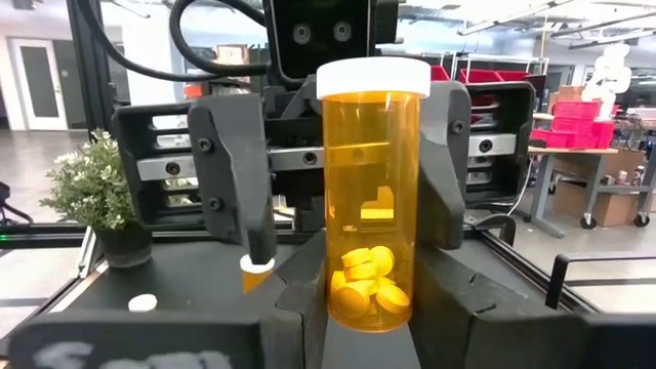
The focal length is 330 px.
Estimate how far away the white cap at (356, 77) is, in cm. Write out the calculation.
Physical size ≈ 2.6 cm
Edges: (316, 78), (429, 76)
Size in pixels = √((429 − 316)² + (78 − 76)²) = 113 px
Distance = focal length × physical size / size in pixels = 330 × 2.6 / 113 = 7.6 cm
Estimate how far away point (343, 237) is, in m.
0.080
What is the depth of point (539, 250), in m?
2.518
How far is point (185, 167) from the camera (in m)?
0.144
